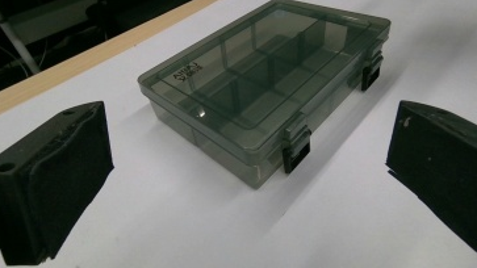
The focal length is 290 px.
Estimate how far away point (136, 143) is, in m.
0.25
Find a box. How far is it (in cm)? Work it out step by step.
Position in the image: (246, 92)
Edge pixels: (188, 138), (389, 23)
Apparent size = √((389 - 188)² + (138 - 23)²) = 232 px
Real size ≈ 20.5 cm
Distance from the camera = focal length · real size / apparent size = 290 · 20.5 / 232 = 25.6 cm
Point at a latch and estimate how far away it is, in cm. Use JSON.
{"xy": [296, 134], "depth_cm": 19.1}
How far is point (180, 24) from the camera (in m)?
0.42
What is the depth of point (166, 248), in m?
0.18
